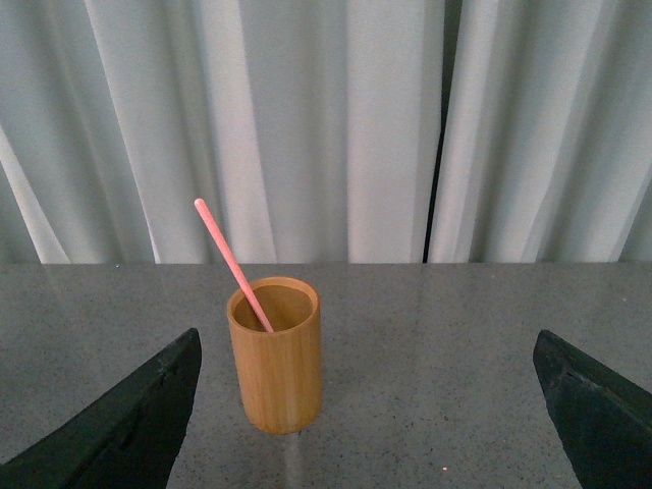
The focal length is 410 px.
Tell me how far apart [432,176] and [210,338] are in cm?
38.4

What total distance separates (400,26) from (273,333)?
1.277ft

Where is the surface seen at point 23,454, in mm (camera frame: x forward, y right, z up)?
(62, -47, -32)

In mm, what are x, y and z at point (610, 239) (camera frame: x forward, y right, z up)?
(627, 444, 16)

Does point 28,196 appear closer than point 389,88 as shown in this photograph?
No

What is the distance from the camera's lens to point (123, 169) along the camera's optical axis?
61.7 cm

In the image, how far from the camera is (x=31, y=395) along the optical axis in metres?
0.427

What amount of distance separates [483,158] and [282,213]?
0.300 metres

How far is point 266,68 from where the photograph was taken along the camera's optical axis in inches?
19.57

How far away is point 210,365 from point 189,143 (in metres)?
0.315

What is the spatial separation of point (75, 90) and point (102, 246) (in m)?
0.241

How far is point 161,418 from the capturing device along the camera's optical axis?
0.265ft

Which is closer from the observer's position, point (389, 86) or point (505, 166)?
point (389, 86)

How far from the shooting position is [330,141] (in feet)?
1.904

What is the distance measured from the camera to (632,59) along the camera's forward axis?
520 mm

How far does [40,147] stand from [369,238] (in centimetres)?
48.4

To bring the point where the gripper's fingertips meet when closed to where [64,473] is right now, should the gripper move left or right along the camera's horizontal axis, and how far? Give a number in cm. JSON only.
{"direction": "left", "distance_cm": 4.6}

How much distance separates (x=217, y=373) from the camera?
45.1 centimetres

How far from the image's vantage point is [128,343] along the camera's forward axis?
0.494 meters

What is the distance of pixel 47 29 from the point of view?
0.516m

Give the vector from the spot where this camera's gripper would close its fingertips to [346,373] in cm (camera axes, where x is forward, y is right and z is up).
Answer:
(34.9, 1.5, -11.4)

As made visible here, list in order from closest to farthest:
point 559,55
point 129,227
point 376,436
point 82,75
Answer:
1. point 376,436
2. point 559,55
3. point 82,75
4. point 129,227

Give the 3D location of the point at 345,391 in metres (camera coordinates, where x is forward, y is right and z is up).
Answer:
(0.428, 0.020, -0.150)

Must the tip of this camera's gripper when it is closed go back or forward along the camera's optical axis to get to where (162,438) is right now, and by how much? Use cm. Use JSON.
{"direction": "back", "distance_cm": 1.8}

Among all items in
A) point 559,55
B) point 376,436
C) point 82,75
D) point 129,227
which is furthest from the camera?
point 129,227

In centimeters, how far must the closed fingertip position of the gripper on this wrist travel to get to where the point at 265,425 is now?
32.1
